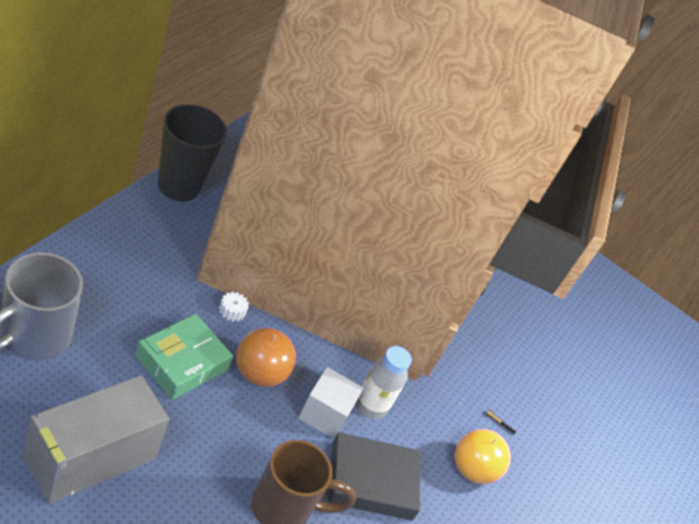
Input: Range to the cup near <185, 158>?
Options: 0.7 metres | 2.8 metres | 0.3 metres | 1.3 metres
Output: 1.3 metres
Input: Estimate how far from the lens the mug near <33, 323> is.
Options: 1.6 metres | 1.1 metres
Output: 1.1 metres
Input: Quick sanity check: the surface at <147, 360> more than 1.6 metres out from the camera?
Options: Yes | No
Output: No
